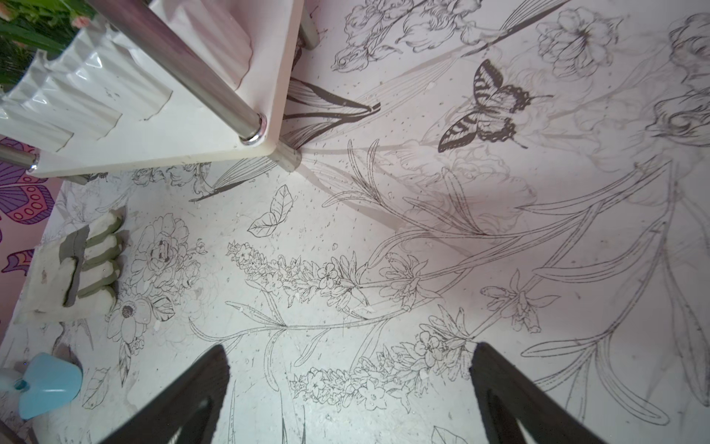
What is the depth value of the white-and-grey glove at (76, 269)?
Answer:
0.392 m
Ranking the surface at (365, 256) and the surface at (338, 143) by distance from the camera, which comes out farther?
Answer:
the surface at (338, 143)
nearer the camera? the surface at (492, 187) or the surface at (516, 322)
Answer:
the surface at (516, 322)
Given 0.4 m, is the surface at (357, 99) nearer the camera than that?
Answer:
yes
